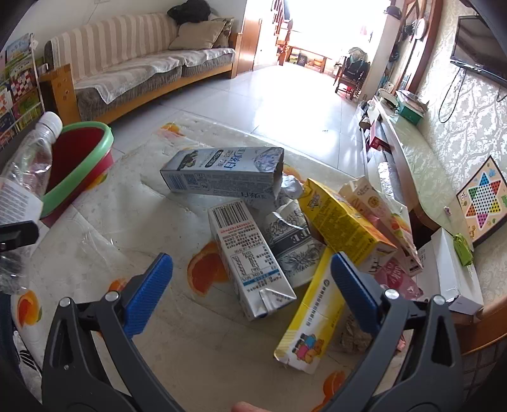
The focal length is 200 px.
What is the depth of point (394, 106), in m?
1.187
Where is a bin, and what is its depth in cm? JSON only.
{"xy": [92, 165], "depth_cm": 21.3}
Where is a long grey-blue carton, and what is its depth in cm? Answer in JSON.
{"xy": [222, 174], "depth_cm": 19.0}
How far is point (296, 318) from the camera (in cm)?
12.5
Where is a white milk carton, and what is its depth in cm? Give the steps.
Pixel: (250, 257)
Edge pixels: (227, 267), (269, 247)
Apparent span = sqrt((269 - 227)**2 + (267 - 247)**2) = 47 px
Real span ~ 3.9 cm
Distance from the camera = focal length * real span / apparent span = 200 * 3.9 / 47 = 16.6 cm
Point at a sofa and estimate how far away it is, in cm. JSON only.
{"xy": [133, 73], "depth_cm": 82.5}
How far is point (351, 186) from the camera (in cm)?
23.4
